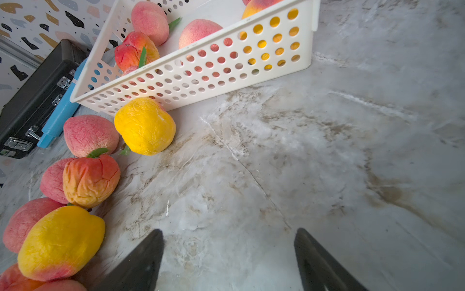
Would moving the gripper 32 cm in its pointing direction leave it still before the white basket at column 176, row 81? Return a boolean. false
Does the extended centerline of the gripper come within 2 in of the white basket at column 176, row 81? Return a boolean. false
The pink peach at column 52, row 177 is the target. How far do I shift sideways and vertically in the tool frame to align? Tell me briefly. Move 24.5 cm to the left and 5.0 cm down.
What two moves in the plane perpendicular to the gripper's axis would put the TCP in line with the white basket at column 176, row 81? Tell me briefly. Shift 6.7 cm to the left and 6.3 cm up.
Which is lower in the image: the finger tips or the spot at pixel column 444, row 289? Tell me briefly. The spot at pixel column 444, row 289 is lower in the image.
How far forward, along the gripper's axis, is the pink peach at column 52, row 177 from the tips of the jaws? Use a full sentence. Ignoring sideways offset, the pink peach at column 52, row 177 is ahead of the fingertips along the approach axis by 11.7 cm.
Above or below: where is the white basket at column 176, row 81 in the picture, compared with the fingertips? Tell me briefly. The white basket at column 176, row 81 appears above the fingertips in the picture.
